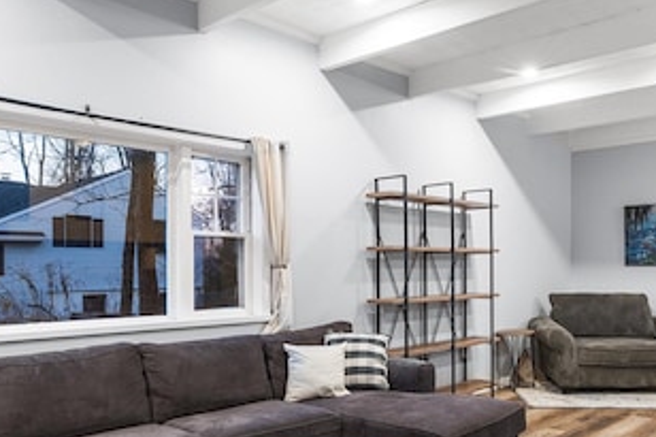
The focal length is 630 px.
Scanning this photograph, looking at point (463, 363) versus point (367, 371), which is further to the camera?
point (463, 363)

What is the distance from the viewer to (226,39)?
13.9 ft

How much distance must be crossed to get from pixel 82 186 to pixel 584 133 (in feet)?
17.3

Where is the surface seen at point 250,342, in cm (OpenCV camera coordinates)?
(-44, 74, 376)

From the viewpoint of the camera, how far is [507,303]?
610cm

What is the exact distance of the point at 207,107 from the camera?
4.11m

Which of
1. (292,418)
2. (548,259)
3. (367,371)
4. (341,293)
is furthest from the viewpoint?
(548,259)

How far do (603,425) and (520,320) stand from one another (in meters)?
1.90

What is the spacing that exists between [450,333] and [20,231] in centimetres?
345

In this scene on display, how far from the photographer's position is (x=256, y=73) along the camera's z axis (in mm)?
4379

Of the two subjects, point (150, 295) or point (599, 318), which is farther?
point (599, 318)

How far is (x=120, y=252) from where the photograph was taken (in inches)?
152

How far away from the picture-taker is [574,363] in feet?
17.8

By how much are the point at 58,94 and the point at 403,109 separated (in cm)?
270

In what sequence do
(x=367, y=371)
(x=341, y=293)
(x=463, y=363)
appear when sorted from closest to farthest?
(x=367, y=371), (x=341, y=293), (x=463, y=363)

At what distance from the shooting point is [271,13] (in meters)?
4.37

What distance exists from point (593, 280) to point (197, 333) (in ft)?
15.7

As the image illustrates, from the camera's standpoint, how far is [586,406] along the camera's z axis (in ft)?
16.4

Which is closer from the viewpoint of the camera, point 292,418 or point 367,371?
point 292,418

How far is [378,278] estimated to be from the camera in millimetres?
4911

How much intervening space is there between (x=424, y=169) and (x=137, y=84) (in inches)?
98.9

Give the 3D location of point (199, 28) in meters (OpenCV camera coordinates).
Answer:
(-0.73, -1.10, 4.08)

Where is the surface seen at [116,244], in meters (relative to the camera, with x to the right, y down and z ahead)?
(-1.19, 0.17, 3.85)
